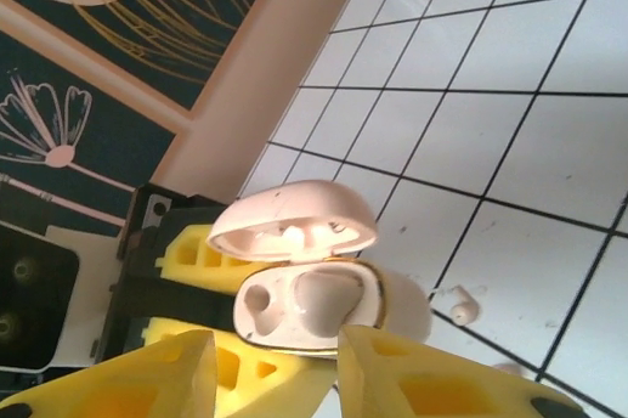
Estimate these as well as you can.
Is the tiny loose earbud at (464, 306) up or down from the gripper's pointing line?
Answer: The gripper should go down.
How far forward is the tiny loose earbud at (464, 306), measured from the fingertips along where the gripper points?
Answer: 20.7 centimetres along the approach axis.
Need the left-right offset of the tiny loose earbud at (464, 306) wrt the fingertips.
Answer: My estimate is 14.6 centimetres right.
